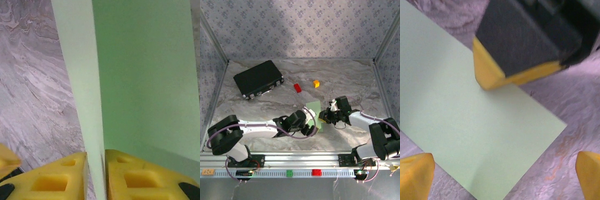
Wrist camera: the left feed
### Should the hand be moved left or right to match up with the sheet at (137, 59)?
Right.

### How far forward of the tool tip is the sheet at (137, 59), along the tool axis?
About 2.5 cm, forward only.

